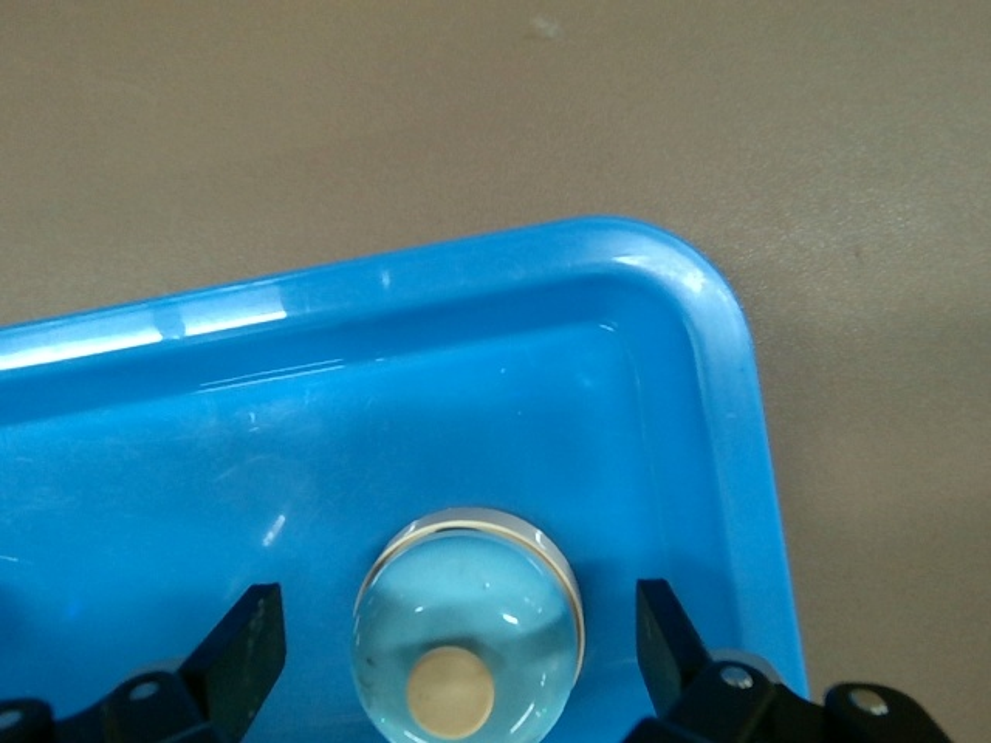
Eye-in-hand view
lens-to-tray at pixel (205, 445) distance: 7.0 in
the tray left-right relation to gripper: left
